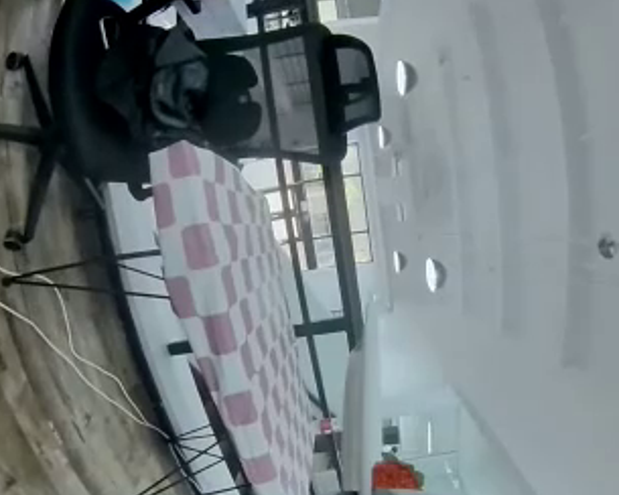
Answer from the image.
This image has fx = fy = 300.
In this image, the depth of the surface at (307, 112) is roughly 1191 mm.
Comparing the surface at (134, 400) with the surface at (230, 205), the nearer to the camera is the surface at (230, 205).
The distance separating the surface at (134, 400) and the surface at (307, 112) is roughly 1468 mm.
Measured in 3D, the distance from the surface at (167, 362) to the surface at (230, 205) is 1090 mm.
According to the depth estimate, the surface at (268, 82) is 1165 mm from the camera.
